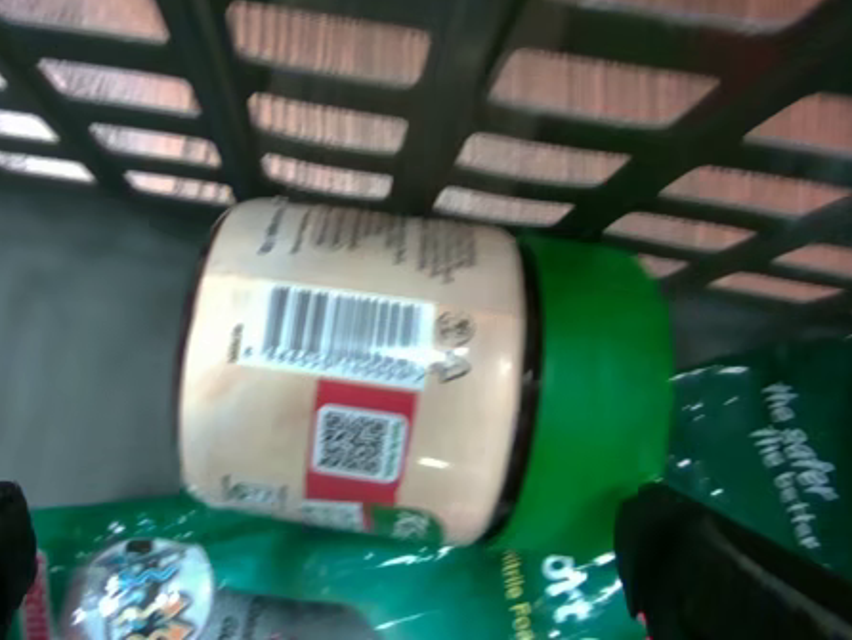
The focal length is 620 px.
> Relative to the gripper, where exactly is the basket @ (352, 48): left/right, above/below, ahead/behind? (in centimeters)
right: 0.3, then up: 6.6, then forward: 1.7
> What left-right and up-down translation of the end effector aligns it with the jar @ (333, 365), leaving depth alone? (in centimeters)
right: 0.1, then up: 1.7
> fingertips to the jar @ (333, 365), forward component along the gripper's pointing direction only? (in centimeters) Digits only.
1.7
